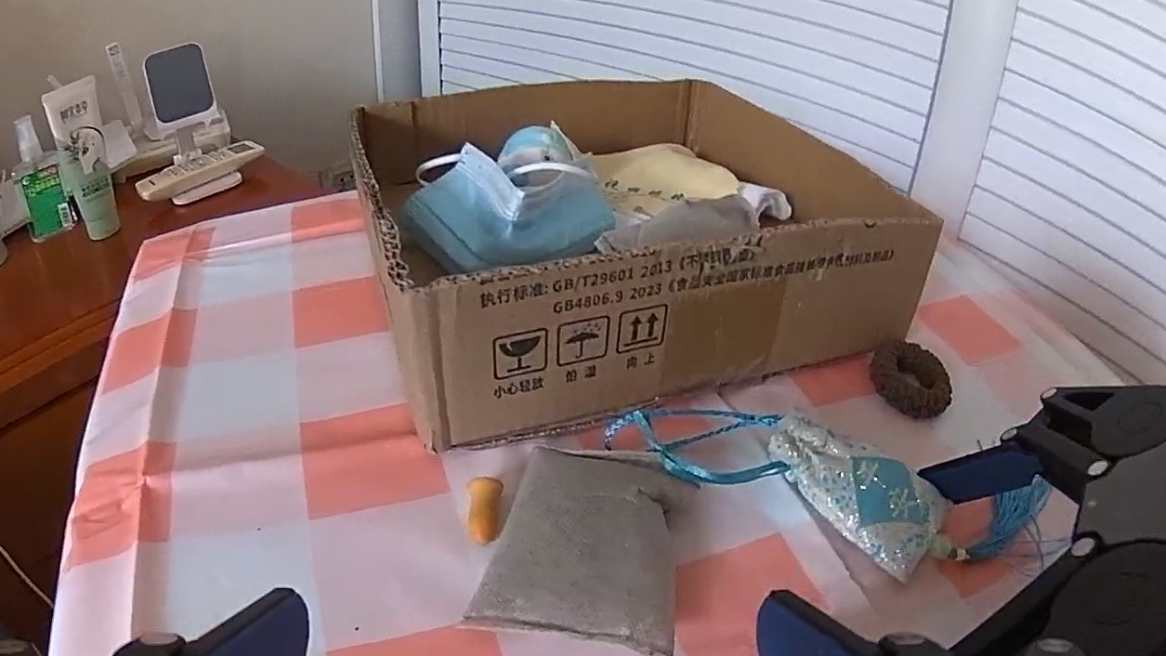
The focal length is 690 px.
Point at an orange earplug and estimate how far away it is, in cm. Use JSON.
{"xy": [485, 508], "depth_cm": 24.0}
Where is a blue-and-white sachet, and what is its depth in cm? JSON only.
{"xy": [865, 495], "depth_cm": 22.9}
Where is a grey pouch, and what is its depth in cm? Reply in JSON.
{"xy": [583, 541], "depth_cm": 21.7}
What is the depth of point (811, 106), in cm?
54.2
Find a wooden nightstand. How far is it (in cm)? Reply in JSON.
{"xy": [2, 357], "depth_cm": 41.1}
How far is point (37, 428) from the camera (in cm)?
45.6
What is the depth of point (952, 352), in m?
0.321
